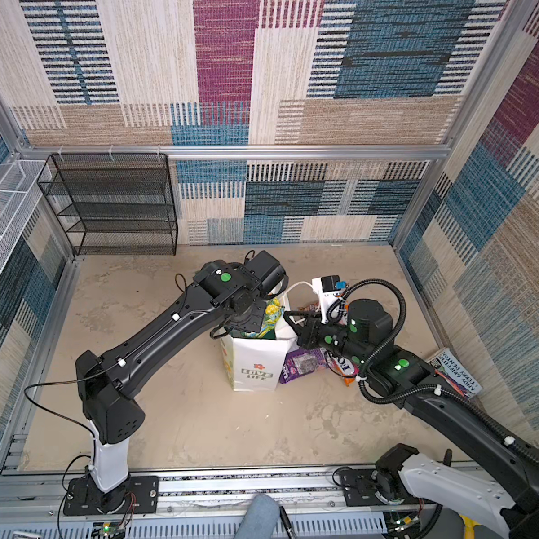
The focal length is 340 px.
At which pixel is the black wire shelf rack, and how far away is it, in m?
(115, 203), 1.135 m
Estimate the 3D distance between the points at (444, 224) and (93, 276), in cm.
112.7
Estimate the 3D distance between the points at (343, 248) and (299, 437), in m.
0.70
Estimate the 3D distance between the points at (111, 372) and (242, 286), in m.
0.22
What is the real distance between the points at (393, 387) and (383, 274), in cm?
70.2
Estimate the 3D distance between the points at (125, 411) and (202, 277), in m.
0.22
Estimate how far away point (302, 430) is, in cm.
84.0
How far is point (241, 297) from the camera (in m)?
0.51
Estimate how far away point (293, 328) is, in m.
0.72
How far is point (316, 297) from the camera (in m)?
0.68
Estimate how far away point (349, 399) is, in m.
0.89
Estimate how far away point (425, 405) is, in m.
0.51
